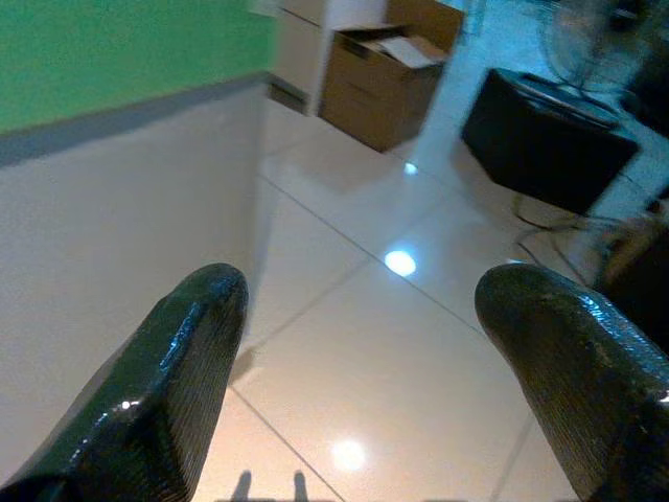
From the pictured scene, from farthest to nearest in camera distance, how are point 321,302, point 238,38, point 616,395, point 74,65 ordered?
point 321,302, point 238,38, point 74,65, point 616,395

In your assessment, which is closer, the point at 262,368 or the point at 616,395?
the point at 616,395

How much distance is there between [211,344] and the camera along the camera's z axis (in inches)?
3.06

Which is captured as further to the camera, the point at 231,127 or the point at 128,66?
the point at 231,127

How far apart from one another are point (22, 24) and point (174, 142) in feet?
0.50

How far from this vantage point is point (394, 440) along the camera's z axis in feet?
2.73

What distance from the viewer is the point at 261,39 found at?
0.41 meters

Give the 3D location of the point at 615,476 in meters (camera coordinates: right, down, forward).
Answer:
(0.042, 0.034, 0.064)

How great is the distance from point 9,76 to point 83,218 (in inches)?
5.29

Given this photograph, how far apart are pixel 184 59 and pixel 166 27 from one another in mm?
31

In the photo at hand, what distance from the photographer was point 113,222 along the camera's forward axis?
40.3 centimetres

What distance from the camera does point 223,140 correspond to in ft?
1.49

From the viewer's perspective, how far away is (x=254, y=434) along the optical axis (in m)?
0.80

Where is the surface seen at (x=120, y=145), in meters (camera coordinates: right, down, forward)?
(-0.185, -0.089, 0.362)

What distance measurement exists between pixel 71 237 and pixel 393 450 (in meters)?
0.69

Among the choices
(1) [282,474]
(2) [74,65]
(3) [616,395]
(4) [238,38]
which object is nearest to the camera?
(3) [616,395]

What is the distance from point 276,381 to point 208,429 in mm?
828

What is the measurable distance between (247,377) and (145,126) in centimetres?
61.6

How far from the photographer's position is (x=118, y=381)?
6.0 centimetres

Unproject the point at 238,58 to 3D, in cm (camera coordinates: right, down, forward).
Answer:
(-9.2, -18.3, 40.2)

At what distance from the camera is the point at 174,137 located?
400 millimetres

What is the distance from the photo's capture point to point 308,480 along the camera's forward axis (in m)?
0.76

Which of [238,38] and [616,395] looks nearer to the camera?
[616,395]
